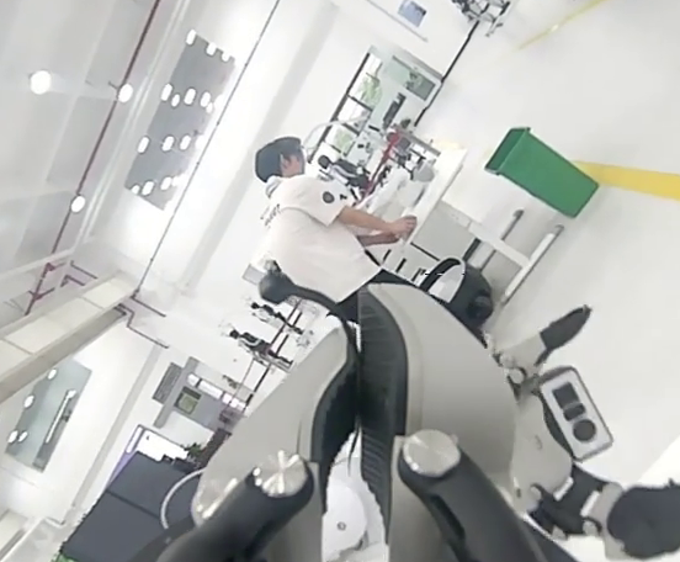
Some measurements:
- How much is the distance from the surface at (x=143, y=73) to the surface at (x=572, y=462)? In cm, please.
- around 719.5 centimetres
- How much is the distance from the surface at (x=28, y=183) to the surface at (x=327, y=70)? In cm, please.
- around 352.9 centimetres
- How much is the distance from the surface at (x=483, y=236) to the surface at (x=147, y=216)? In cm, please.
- around 496.3 centimetres
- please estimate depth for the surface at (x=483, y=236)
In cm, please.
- around 296.9 centimetres
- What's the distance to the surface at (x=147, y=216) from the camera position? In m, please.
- around 6.805 metres
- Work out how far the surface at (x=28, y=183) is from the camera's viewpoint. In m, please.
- around 5.926 metres
